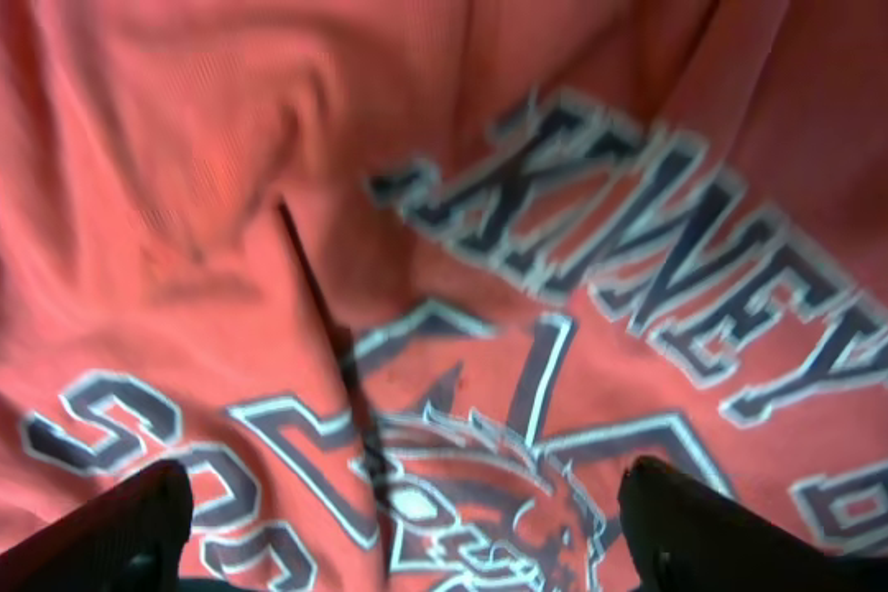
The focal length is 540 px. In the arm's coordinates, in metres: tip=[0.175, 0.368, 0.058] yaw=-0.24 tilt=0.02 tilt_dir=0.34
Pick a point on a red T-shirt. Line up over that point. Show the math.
Red T-shirt: pixel (173, 196)
Where the gripper would land: (401, 342)
Gap right in the picture ≈ -0.046 m
Gap up in the picture ≈ 0.043 m
Picture right, in the arm's axes = (cos(yaw), sin(yaw)) = (cos(-0.24), sin(-0.24)) = (0.971, -0.238)
Picture up, in the arm's axes = (-sin(yaw), cos(yaw)) = (0.238, 0.971)
Move = gap right × picture right + gap up × picture up = -0.046 × (0.971, -0.238) + 0.043 × (0.238, 0.971) = (-0.034, 0.053) m
Goal = tip + move = (0.175, 0.368) + (-0.034, 0.053) = (0.141, 0.421) m
Length of the move = √((-0.034)² + 0.053²) = 0.063 m
Lined up to begin with (within 0.02 m)? 0.063 ≥ 0.02, so no
